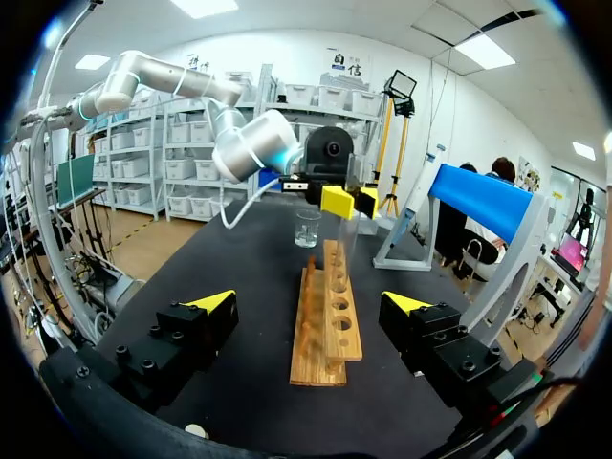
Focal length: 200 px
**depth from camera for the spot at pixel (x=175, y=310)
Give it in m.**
0.064 meters

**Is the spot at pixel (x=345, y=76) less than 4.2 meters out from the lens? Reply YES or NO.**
YES

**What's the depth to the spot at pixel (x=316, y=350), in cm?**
22.8 centimeters

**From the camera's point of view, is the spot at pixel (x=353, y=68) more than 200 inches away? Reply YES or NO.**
NO

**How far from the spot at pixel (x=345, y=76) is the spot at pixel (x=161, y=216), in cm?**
296.4 centimeters

